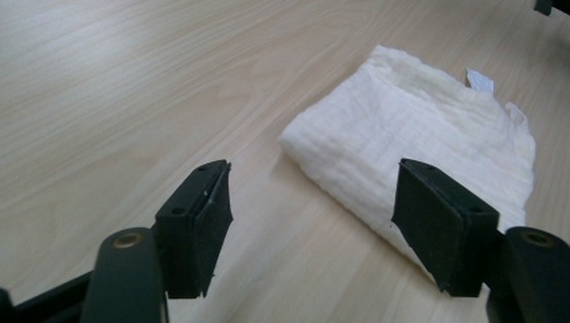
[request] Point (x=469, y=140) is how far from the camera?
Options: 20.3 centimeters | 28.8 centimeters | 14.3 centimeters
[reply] 20.3 centimeters
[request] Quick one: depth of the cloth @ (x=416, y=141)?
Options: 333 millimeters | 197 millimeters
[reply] 197 millimeters
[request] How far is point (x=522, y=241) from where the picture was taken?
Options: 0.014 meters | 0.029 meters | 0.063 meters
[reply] 0.063 meters
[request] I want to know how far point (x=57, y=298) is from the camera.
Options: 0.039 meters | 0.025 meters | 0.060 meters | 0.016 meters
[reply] 0.060 meters
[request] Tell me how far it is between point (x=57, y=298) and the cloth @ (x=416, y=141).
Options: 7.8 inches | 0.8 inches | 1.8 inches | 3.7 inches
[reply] 7.8 inches
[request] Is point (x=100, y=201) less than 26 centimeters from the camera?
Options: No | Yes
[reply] Yes
